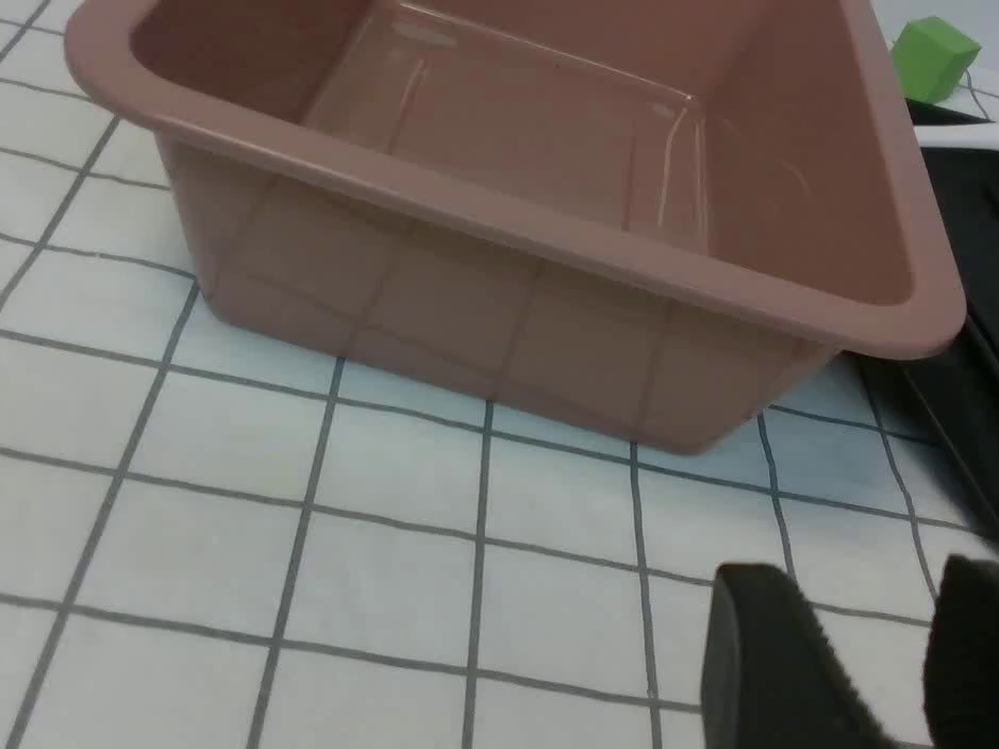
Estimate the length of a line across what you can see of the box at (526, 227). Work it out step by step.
Actual span ≈ 21.2 cm
Edges: (183, 227), (943, 227)
Span in pixels = 943 - 183 = 760 px
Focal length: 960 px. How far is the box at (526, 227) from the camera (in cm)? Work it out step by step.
Depth = focal length * actual span / span in pixels = 960 * 21.2 / 760 = 26.8 cm
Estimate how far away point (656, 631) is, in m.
0.27
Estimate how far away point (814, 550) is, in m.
0.30
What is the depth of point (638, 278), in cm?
22.3
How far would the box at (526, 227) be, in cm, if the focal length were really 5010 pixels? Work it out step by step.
Depth = focal length * actual span / span in pixels = 5010 * 21.2 / 760 = 139.8 cm
